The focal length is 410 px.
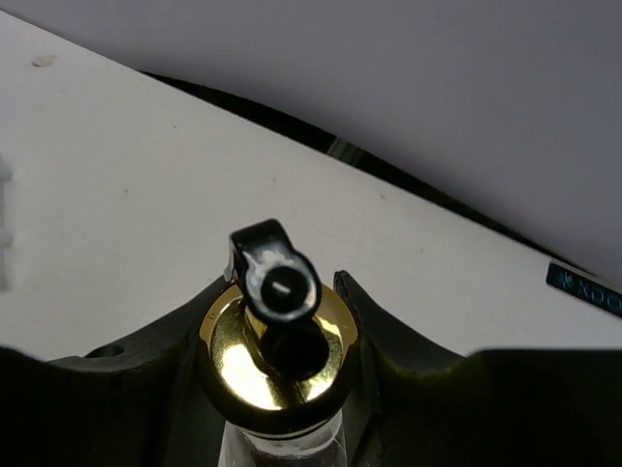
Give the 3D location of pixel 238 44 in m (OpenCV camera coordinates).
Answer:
(-0.089, -0.233, 0.496)

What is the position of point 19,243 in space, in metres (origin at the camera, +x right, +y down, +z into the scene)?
(-0.315, 0.011, 0.429)

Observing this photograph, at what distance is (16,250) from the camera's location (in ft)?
1.394

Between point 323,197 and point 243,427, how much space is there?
41.5 centimetres

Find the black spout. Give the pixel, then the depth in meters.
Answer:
(277, 278), 0.087 meters

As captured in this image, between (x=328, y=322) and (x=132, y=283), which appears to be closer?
(x=328, y=322)

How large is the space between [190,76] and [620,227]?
0.570 metres

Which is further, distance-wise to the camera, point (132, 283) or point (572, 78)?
point (132, 283)

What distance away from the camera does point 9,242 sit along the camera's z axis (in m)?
0.428

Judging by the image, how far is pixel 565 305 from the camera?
0.450 meters

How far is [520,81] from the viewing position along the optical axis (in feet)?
1.204

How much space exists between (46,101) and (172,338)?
58.4 cm

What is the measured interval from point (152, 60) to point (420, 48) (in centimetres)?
39.3

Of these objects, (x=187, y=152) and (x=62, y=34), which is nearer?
(x=187, y=152)

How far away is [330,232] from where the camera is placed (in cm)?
46.8

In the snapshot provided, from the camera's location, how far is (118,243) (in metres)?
0.439

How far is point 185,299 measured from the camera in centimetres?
41.5

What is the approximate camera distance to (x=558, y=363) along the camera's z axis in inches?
1.32
